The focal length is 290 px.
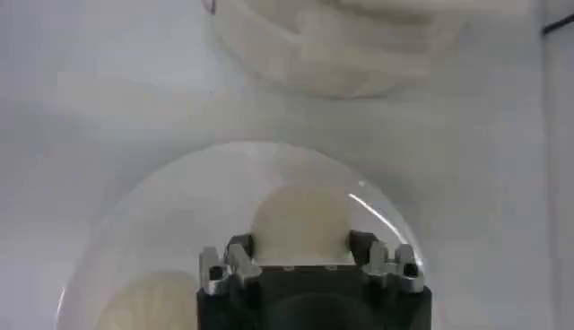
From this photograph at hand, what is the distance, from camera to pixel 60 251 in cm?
25.1

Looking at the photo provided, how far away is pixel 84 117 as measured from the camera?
0.276 metres

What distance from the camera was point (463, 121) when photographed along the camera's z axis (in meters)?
0.312

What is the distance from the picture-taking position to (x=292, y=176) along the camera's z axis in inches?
10.39

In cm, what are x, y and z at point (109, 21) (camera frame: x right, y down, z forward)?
(-18.4, -15.2, 29.7)

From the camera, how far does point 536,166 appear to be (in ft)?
1.015

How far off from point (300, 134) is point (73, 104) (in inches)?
8.64

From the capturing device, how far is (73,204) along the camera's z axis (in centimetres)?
26.0

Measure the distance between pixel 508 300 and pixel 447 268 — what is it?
6.7 cm

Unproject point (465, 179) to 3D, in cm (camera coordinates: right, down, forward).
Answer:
(18.2, 1.1, 29.9)

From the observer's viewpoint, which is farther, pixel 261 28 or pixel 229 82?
pixel 229 82

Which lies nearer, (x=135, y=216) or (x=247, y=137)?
(x=135, y=216)

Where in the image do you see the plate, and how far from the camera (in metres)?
(180, 194), 0.254 metres

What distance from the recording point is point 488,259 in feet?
0.934

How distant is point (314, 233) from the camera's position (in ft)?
0.645

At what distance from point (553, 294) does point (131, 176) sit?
0.422 m

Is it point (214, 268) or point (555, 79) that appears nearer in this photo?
point (214, 268)

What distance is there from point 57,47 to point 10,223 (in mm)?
173
